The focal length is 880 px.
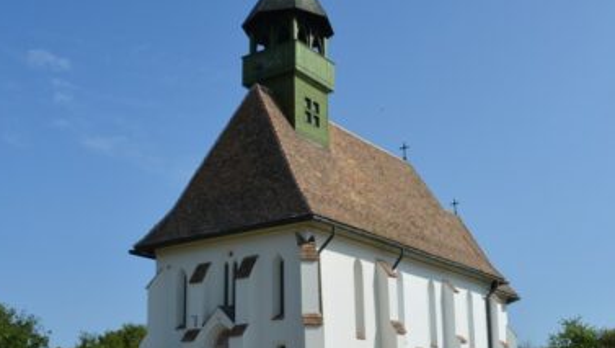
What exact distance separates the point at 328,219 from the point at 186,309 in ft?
20.0

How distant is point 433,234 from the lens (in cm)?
3781

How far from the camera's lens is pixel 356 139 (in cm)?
3902

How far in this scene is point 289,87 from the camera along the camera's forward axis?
110 ft

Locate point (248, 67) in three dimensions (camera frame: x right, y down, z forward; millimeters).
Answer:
(-2287, -4157, 34902)

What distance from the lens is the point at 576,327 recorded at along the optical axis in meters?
46.3

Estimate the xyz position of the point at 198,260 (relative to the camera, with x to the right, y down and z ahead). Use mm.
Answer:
(-3794, 3017, 30881)

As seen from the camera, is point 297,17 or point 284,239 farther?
point 297,17

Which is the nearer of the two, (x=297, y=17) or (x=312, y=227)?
(x=312, y=227)

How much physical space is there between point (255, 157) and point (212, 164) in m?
2.13

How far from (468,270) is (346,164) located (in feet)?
26.7

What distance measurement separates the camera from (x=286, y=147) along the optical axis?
31.2 meters

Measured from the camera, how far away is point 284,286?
2840 cm

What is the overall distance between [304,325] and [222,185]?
6683 millimetres

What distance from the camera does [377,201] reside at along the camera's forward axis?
1368 inches

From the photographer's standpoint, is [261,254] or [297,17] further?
[297,17]

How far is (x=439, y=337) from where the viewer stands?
35245 millimetres

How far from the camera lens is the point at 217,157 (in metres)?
33.1

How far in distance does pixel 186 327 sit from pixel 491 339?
1699 cm

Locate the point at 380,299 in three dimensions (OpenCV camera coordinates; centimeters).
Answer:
(262, 449, 3117)

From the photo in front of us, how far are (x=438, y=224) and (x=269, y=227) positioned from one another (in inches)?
521
